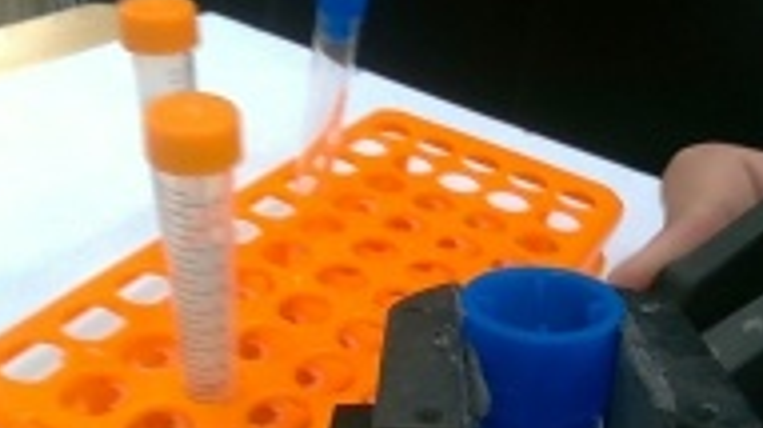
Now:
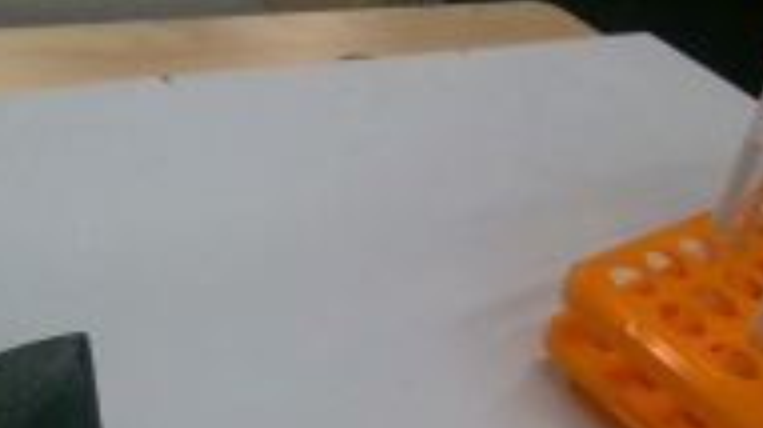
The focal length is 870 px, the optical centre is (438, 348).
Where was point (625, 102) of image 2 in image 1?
hidden
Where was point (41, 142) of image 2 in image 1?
out of view
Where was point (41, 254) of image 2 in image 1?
out of view
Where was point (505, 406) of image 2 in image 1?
out of view
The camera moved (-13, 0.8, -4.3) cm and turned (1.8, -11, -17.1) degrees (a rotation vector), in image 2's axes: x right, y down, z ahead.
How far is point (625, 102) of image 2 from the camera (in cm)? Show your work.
In image 1: hidden, so can't triangulate
Estimated depth ≈ 54.7 cm
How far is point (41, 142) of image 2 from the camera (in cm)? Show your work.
In image 1: out of view, so can't triangulate
Estimated depth ≈ 35.6 cm
